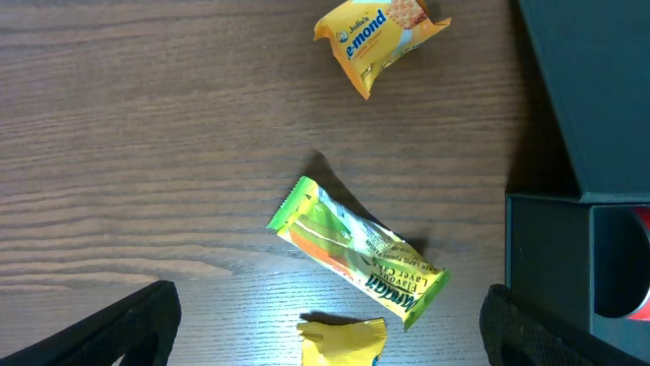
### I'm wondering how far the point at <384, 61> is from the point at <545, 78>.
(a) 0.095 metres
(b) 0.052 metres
a

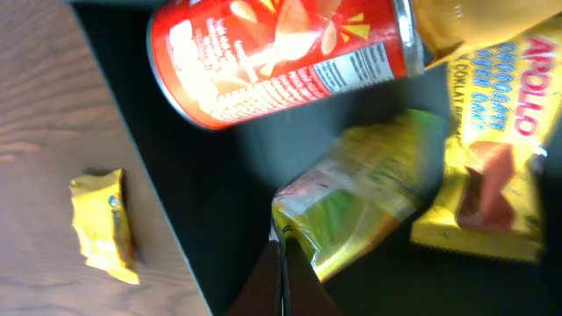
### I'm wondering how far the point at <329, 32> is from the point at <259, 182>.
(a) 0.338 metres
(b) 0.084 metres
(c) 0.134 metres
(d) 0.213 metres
c

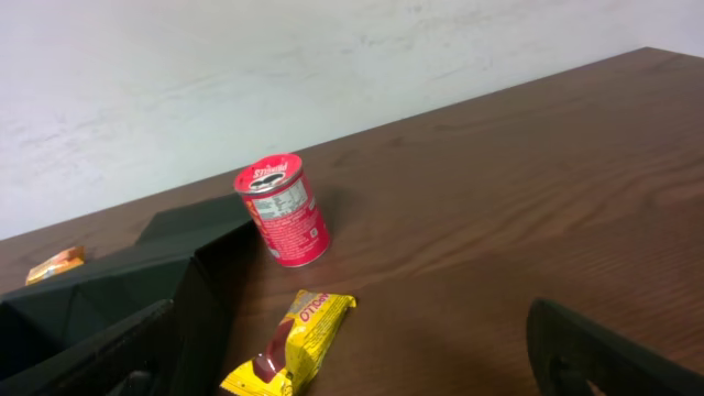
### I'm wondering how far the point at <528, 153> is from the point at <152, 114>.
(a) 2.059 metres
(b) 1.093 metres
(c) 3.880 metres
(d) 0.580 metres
d

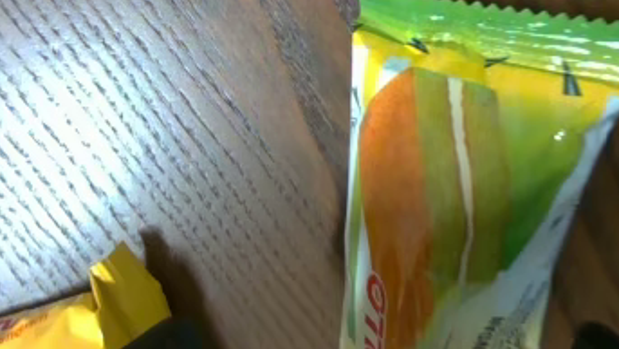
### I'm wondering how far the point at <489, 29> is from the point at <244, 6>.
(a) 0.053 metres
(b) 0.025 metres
a

